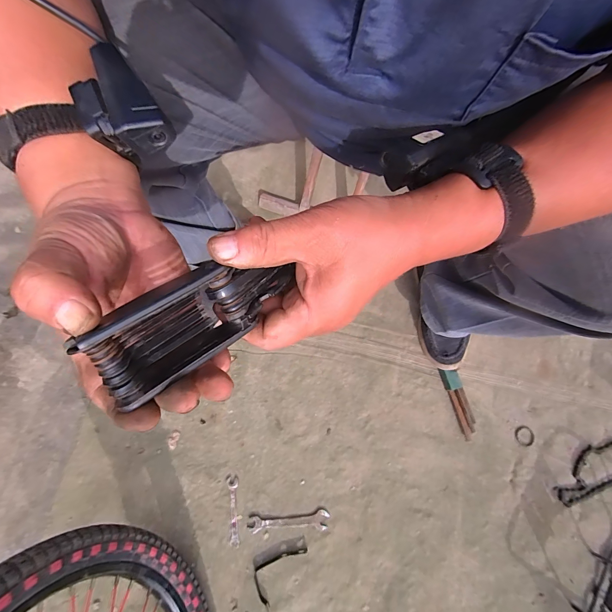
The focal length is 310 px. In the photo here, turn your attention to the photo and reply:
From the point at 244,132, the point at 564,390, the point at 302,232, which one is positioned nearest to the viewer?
the point at 302,232

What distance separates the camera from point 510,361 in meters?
0.667

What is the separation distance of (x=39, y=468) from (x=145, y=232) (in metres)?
0.701

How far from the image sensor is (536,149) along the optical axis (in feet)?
0.650

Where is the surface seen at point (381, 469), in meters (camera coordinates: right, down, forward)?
(0.148, 0.322, 0.616)

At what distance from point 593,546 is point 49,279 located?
835 millimetres

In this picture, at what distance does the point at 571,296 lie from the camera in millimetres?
287

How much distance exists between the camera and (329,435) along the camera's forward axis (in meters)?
0.627

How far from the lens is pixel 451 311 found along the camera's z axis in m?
0.524

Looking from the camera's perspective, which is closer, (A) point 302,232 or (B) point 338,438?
(A) point 302,232

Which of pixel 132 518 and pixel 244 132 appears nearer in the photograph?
pixel 244 132

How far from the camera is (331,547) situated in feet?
1.878

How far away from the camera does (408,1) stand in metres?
0.157

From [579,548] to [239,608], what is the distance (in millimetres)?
597

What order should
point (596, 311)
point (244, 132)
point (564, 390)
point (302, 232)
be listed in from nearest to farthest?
point (302, 232), point (596, 311), point (244, 132), point (564, 390)

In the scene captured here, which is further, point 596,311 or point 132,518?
point 132,518

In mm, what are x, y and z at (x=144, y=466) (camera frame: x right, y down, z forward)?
(-315, 313, 611)

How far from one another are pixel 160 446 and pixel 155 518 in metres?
0.127

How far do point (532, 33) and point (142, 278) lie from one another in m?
0.255

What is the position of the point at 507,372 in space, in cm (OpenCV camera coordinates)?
(42.3, 13.9, 65.4)

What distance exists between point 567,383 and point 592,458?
5.43 inches

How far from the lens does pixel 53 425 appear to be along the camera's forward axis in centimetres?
64.7

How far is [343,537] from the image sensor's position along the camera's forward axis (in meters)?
0.581
